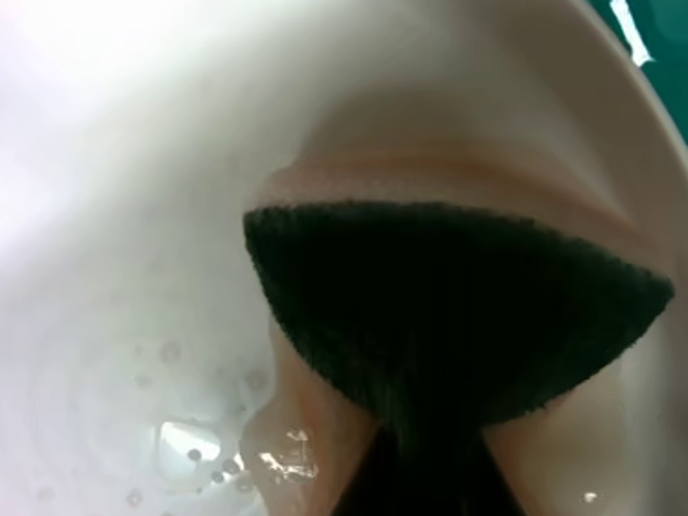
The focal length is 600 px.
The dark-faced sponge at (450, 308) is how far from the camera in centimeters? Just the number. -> 8.2
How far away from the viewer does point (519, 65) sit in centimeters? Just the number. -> 8.9
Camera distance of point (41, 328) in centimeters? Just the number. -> 10.6
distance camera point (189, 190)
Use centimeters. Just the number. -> 9.9
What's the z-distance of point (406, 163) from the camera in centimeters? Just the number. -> 9.6
